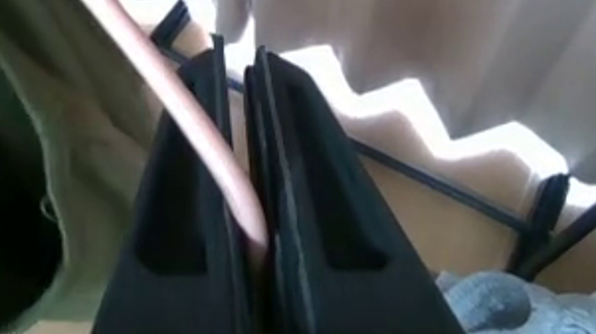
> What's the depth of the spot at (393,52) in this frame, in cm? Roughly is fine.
~110 cm
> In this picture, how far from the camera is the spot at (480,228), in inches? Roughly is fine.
~43 in
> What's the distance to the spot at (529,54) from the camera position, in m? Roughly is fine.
~1.01 m
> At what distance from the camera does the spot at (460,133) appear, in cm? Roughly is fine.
~113 cm
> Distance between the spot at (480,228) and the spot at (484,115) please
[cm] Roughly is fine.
~18 cm
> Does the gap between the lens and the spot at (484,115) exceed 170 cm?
no
